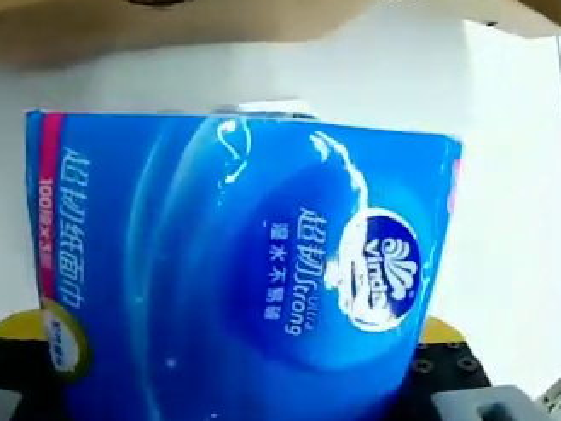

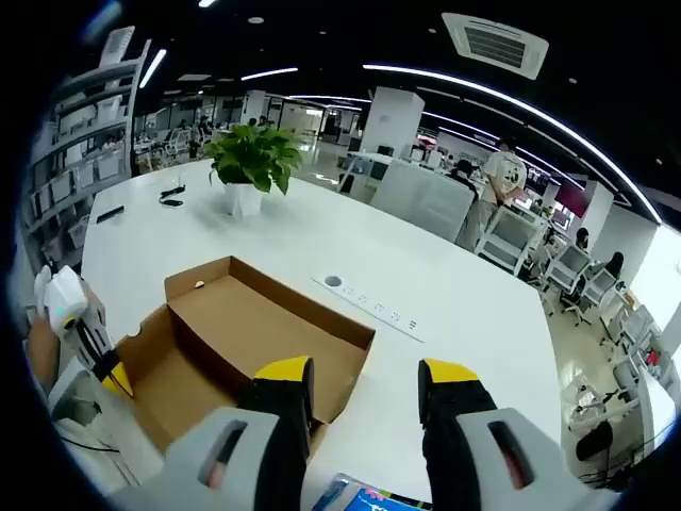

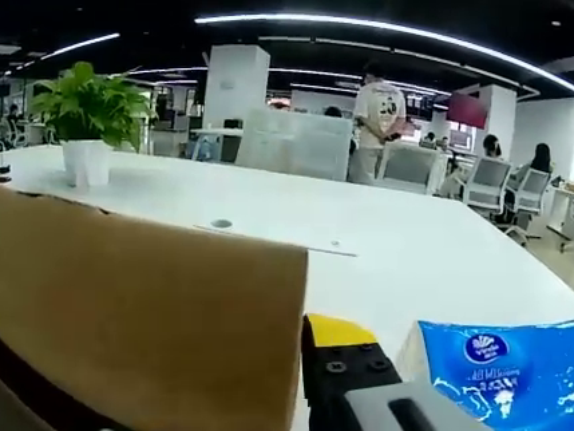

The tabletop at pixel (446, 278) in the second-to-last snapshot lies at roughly 673 mm from the camera.
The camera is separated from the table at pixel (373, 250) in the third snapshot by 480 mm.
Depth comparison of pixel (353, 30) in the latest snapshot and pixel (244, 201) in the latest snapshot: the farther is pixel (353, 30) in the latest snapshot.
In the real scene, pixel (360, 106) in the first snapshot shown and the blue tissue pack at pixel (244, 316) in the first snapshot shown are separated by 177 mm, point to point.
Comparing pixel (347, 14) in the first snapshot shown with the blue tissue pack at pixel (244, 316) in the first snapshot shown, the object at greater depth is pixel (347, 14) in the first snapshot shown.
